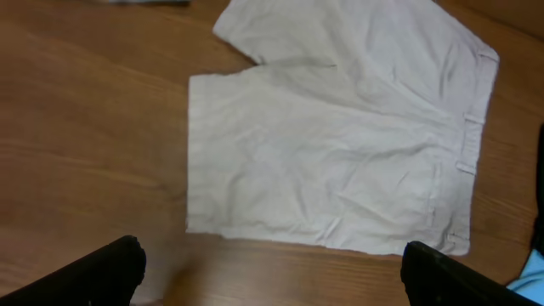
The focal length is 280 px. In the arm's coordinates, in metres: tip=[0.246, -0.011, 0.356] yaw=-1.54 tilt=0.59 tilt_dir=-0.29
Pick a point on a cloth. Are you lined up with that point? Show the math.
Cloth: at (335, 133)
Going straight down, the gripper lands at: (225, 196)
Gap right in the image ≈ 0.194 m
Gap up in the image ≈ 0.115 m
Image right, in the arm's axes = (cos(yaw), sin(yaw)) = (cos(-1.54), sin(-1.54)) = (0.031, -1.000)
Image up, in the arm's axes = (-sin(yaw), cos(yaw)) = (1.000, 0.031)
Move = gap right * image right + gap up * image up = 0.194 * (0.031, -1.000) + 0.115 * (1.000, 0.031) = (0.121, -0.190) m
Target = tip + move = (0.246, -0.011) + (0.121, -0.190) = (0.367, -0.201) m
Length of the move = sqrt(0.121^2 + (-0.190)^2) = 0.225 m
Lined up (within 0.02 m)? 0.225 >= 0.02, so no
